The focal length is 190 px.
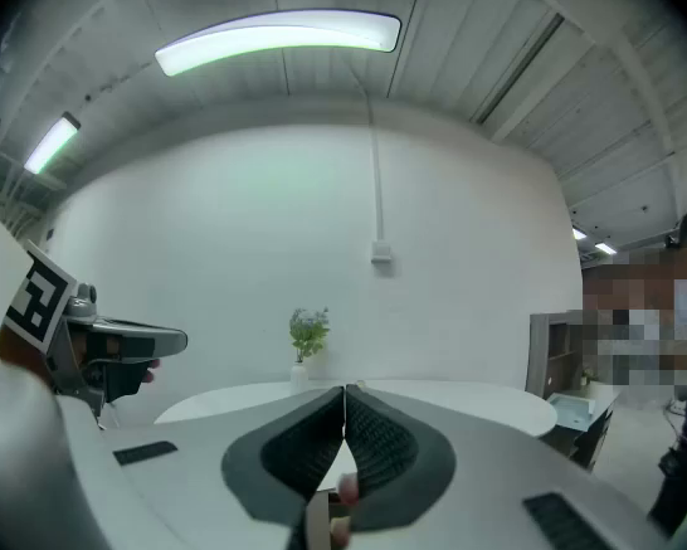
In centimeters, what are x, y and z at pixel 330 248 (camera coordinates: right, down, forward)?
(-5.9, -11.8, 84.3)

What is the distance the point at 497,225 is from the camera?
2.973 feet

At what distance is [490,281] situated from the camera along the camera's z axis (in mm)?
847

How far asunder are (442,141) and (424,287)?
94.7 centimetres

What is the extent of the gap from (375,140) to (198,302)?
4.116ft

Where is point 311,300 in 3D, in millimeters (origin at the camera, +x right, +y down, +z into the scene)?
(-137, 107, 801)

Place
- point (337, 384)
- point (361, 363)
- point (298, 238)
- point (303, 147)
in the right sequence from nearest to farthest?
1. point (337, 384)
2. point (361, 363)
3. point (298, 238)
4. point (303, 147)

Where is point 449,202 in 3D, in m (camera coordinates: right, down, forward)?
(0.563, -0.398, 0.912)

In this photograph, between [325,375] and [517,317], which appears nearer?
[325,375]

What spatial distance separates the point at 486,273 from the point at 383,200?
653mm

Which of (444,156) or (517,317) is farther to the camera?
(444,156)

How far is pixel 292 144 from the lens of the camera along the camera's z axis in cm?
93.9

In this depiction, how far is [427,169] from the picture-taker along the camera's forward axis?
942 mm

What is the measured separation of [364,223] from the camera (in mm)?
869

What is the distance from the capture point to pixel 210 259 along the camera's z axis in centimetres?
81.5

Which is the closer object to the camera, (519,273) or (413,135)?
(519,273)

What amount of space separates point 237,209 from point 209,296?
440 millimetres

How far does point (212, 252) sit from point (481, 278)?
134.4cm

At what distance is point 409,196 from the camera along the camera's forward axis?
904 millimetres

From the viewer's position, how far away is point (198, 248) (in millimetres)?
822

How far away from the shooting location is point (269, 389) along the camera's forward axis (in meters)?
0.62

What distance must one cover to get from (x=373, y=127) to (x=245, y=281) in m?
1.10

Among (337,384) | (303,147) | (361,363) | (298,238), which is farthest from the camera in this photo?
(303,147)
